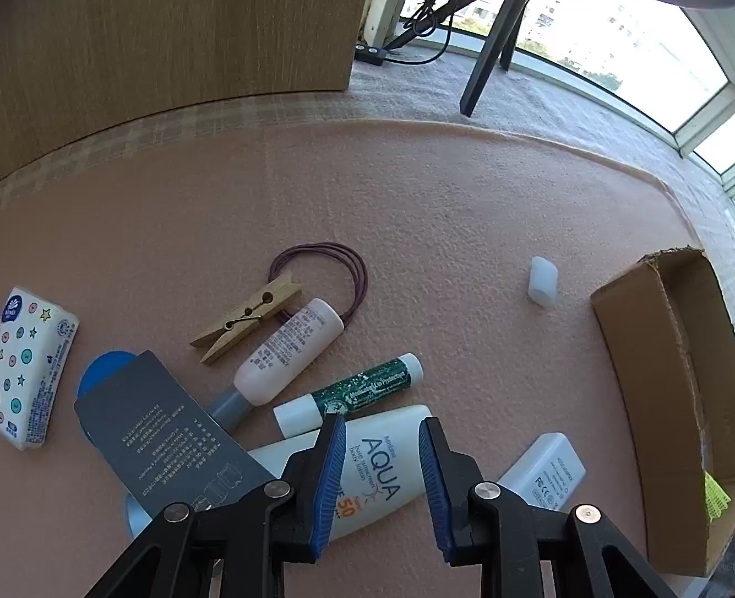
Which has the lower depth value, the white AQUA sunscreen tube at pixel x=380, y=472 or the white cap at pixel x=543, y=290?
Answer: the white AQUA sunscreen tube
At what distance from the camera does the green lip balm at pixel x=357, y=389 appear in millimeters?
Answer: 143 millimeters
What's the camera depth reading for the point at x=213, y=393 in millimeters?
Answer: 143 millimeters
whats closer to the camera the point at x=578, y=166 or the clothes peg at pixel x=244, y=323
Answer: the clothes peg at pixel x=244, y=323
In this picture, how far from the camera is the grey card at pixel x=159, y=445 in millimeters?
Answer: 108 millimeters
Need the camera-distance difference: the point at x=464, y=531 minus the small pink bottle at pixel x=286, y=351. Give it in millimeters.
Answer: -79 millimeters
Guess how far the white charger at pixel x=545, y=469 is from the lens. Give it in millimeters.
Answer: 137 millimeters
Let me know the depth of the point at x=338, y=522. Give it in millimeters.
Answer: 110 millimeters
